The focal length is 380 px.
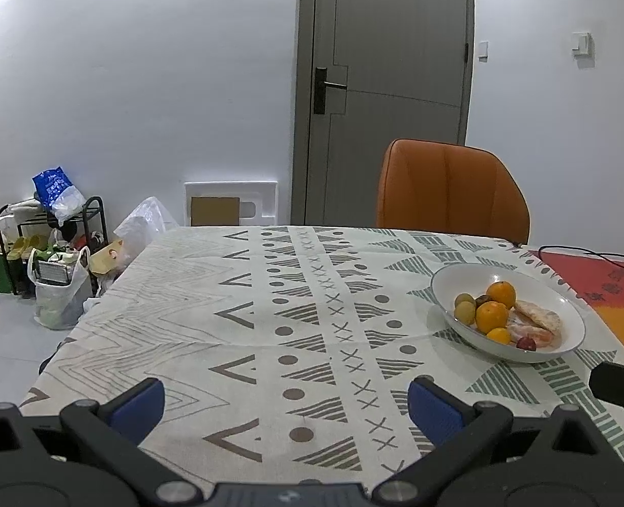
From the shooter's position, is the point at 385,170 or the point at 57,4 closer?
the point at 385,170

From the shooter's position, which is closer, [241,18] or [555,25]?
[555,25]

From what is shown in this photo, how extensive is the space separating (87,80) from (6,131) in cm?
60.7

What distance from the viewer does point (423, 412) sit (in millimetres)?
116

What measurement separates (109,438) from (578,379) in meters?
0.445

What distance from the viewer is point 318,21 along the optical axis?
156.4 cm

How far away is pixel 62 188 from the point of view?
1.620 meters

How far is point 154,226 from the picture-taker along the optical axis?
163.5 centimetres

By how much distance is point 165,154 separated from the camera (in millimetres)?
1738

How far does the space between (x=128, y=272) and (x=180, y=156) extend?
1.416m

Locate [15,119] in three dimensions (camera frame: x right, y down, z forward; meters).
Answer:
(-1.616, -0.805, 1.522)

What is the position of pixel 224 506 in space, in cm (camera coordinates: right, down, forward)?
(-1.4, 4.1, 5.0)

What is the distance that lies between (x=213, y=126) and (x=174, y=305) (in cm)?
150.4

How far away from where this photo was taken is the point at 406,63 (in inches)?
66.04

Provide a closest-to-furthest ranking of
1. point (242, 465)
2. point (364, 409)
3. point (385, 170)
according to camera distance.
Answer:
1. point (242, 465)
2. point (364, 409)
3. point (385, 170)

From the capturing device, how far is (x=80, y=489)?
47 mm

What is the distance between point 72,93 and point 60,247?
808 millimetres

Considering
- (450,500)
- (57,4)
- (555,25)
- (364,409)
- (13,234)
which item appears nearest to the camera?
(450,500)

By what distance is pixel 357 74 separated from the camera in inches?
66.30

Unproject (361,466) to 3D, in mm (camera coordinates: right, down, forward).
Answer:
(37, 151, 238)

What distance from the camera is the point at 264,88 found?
167.5 centimetres

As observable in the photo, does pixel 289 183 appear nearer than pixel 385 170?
No

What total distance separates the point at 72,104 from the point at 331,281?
6.058ft
